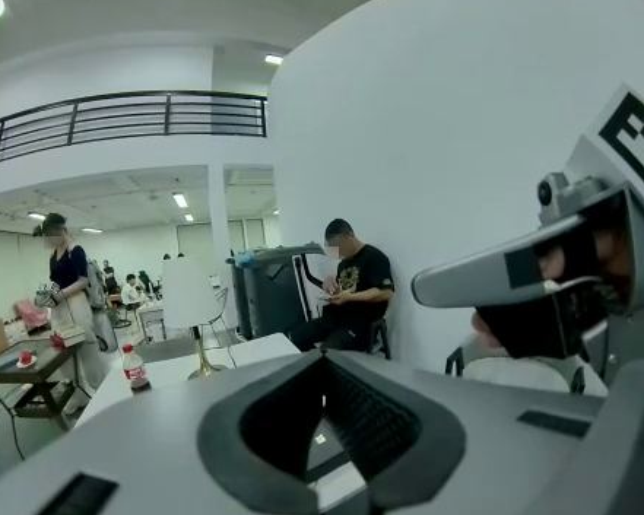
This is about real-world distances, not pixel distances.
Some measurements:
[INFO] point-to-point distance the point at 190,79–the point at 213,165: 1.7 m
[INFO] point-to-point distance the point at 292,206–the point at 361,245: 1.4 m
[INFO] point-to-point distance the point at 430,221–the point at 387,104: 0.8 m
[INFO] distant one of the point at 387,104, the point at 311,67: the point at 311,67
[INFO] the point at 292,206 depth: 2.6 m
[INFO] the point at 361,245 z distance from camera: 1.4 m
[INFO] the point at 430,221 z distance from camera: 1.2 m
[INFO] camera-to-point at 190,79 distance: 2.6 m
